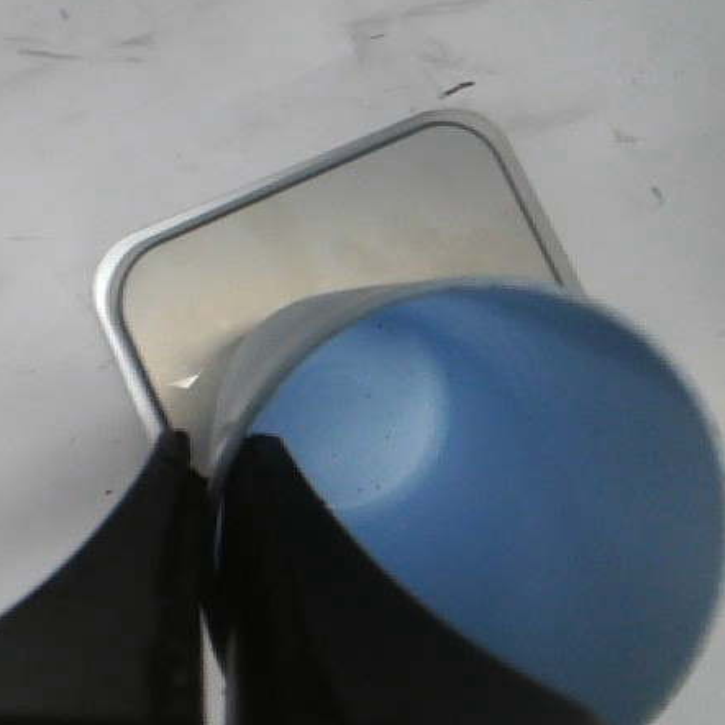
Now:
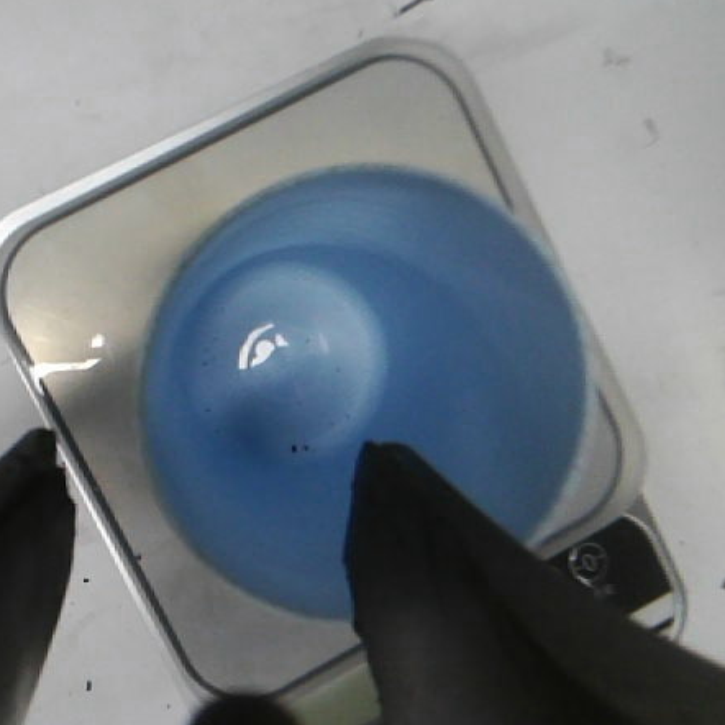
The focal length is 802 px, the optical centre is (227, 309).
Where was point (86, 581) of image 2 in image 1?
hidden
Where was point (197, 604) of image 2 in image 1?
hidden
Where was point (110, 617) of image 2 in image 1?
hidden
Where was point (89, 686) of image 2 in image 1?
hidden
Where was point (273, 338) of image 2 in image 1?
moved
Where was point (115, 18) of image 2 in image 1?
[212, 90]
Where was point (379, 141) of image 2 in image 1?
[433, 190]
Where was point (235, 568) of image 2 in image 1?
moved
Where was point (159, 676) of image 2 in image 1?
hidden
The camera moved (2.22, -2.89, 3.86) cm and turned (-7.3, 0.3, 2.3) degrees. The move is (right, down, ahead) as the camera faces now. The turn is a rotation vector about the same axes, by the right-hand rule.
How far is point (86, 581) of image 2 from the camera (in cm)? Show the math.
Same point in image 1: hidden, so can't triangulate
Depth ≈ 24.1 cm
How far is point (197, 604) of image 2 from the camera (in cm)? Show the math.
Same point in image 1: hidden, so can't triangulate
Depth ≈ 20.9 cm
